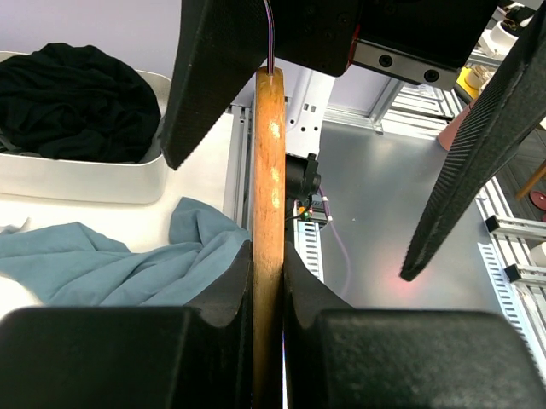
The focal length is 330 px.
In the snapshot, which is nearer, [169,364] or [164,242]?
[169,364]

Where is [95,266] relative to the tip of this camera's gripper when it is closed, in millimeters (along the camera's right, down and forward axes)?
(-239, 60, 296)

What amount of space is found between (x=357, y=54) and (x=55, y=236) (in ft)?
1.550

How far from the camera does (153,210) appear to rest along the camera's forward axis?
1.774 feet

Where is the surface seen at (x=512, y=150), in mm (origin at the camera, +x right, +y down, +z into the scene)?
(64, -15, 88)

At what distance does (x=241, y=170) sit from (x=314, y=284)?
1.801 ft

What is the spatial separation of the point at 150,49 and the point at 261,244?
0.693 metres

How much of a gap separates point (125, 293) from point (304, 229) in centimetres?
30.7

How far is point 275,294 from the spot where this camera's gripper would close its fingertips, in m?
0.039

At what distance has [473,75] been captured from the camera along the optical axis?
171.0 cm

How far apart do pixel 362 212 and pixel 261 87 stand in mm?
544

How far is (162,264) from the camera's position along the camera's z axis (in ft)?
1.413

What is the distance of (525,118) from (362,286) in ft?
1.632

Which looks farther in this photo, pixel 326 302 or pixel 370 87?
pixel 370 87

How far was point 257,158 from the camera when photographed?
11.6cm

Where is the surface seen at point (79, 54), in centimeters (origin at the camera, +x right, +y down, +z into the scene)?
(-29.2, -23.0, 49.4)

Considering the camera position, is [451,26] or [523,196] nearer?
[451,26]

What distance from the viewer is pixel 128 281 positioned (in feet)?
1.328

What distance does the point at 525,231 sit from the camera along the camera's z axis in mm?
678

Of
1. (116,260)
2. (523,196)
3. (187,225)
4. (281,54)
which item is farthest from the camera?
(523,196)

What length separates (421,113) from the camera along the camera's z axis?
87.1 cm

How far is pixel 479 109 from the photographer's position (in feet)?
0.351

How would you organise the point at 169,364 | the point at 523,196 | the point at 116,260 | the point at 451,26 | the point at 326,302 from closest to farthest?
the point at 169,364 < the point at 326,302 < the point at 451,26 < the point at 116,260 < the point at 523,196

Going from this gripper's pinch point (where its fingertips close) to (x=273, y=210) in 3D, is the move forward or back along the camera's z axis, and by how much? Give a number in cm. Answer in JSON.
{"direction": "back", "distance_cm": 3.5}

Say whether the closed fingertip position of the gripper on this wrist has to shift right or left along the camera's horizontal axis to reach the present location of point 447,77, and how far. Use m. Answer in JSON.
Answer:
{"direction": "right", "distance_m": 0.074}

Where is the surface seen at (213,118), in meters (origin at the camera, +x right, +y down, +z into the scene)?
(-0.024, -0.036, 0.134)

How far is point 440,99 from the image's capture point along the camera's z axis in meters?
0.931
